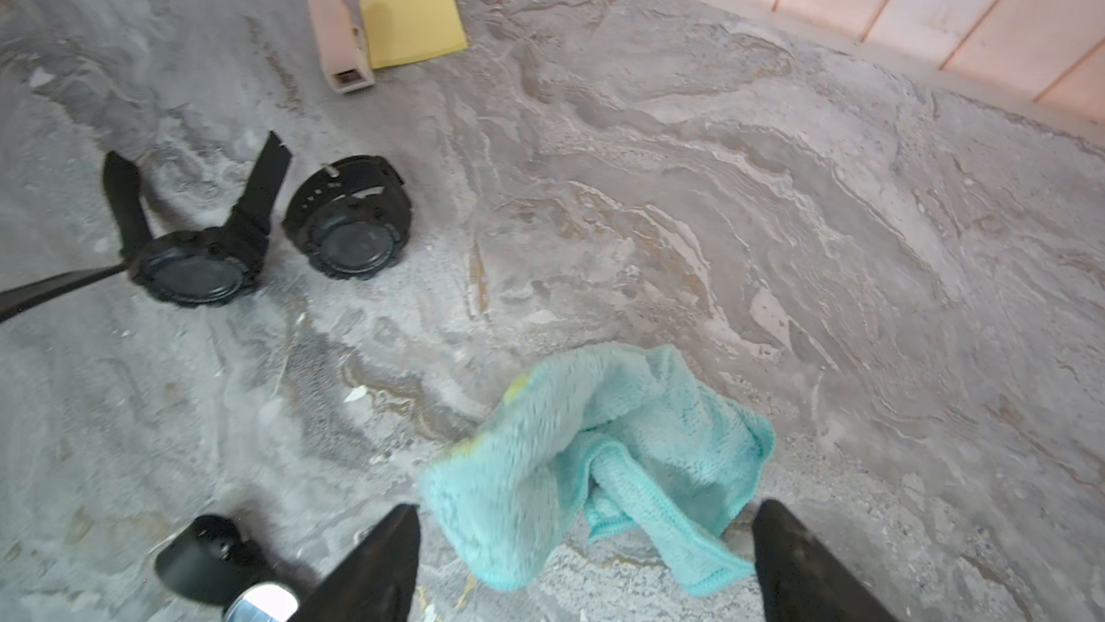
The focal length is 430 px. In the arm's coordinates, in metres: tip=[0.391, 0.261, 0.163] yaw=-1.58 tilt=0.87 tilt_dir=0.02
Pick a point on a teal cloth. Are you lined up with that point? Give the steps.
Teal cloth: pixel (598, 436)
Spot straight below the gripper: (609, 503)
Offset right in the image ≈ -0.005 m
Offset up in the image ≈ 0.028 m
Image right, in the arm's axes = (cos(yaw), sin(yaw)) = (cos(-1.58), sin(-1.58)) = (-0.009, -1.000)
Image up, in the arm's axes = (-sin(yaw), cos(yaw)) = (1.000, -0.009)
Move = offset right × image right + offset up × image up = -0.005 × (-0.009, -1.000) + 0.028 × (1.000, -0.009) = (0.028, 0.005) m
New position = tip + move = (0.391, 0.261) + (0.028, 0.005) = (0.419, 0.266) m
Distance to move = √(0.028² + 0.005²) = 0.028 m
Lined up (within 0.02 m)? 0.028 ≥ 0.02, so no
